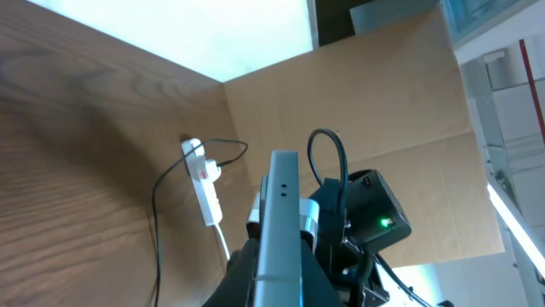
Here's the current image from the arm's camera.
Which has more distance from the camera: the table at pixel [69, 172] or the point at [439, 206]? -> the point at [439, 206]
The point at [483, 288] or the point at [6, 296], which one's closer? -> the point at [6, 296]
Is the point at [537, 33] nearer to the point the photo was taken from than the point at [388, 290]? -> no
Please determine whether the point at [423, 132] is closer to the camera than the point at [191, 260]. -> no
